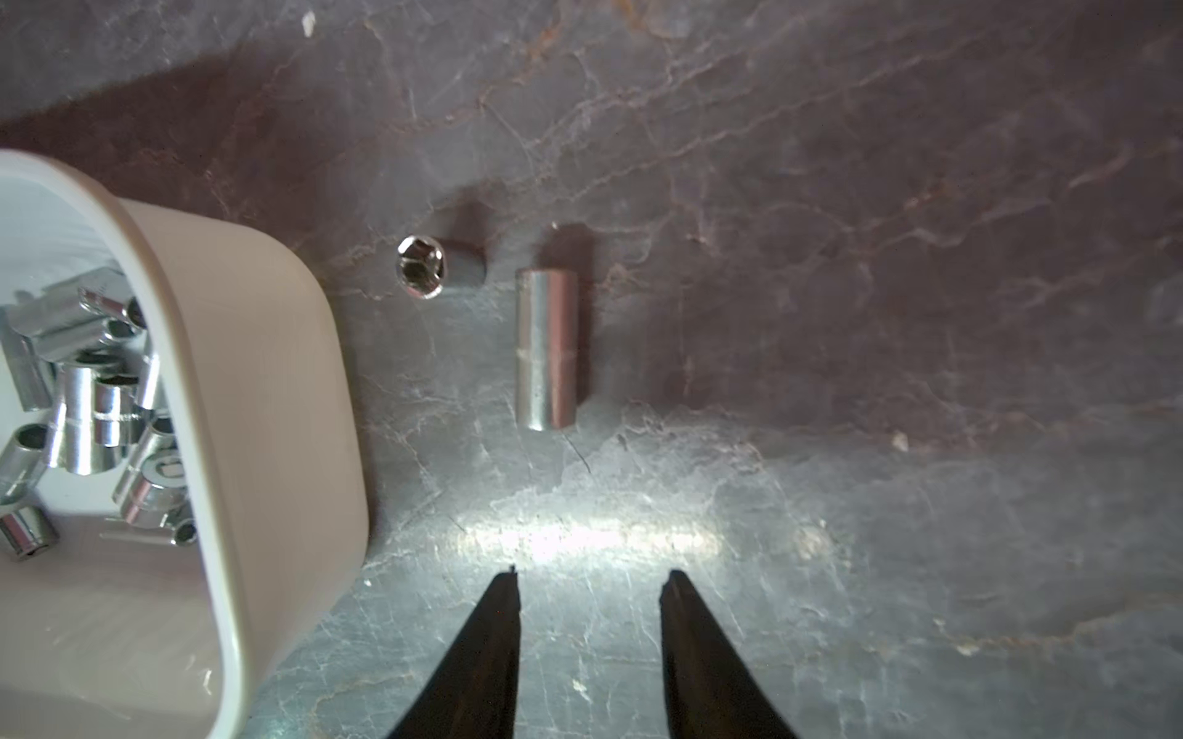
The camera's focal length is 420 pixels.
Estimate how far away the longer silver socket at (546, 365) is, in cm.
11.8
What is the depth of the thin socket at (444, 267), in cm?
12.9
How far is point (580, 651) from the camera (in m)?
0.159
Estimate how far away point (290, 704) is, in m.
0.201
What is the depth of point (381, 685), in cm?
18.6
